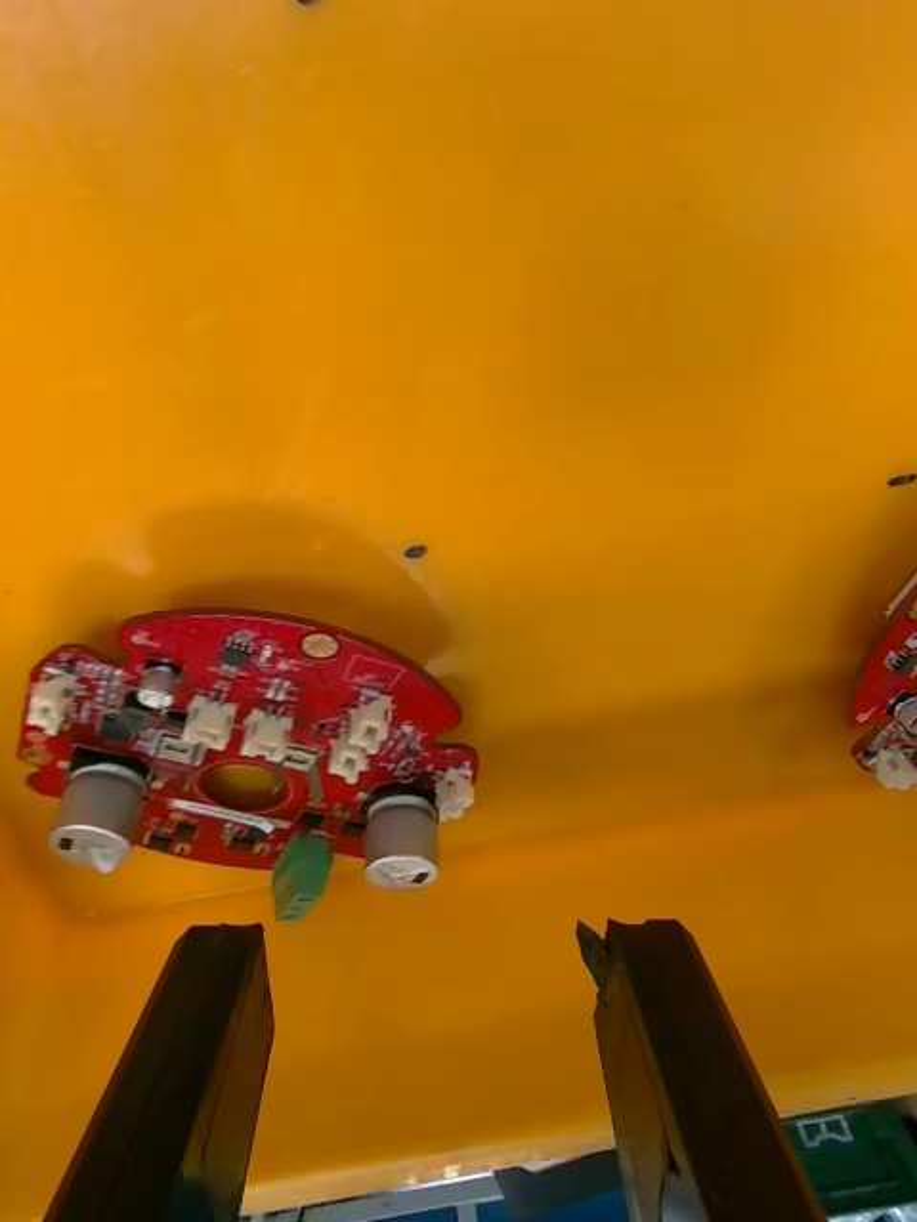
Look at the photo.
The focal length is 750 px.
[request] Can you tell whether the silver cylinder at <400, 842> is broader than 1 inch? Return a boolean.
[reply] False
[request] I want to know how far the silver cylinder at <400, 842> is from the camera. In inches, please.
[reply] It's roughly 6.1 inches from the lens.
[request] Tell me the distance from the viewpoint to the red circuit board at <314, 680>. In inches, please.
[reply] Approximately 5.5 inches.
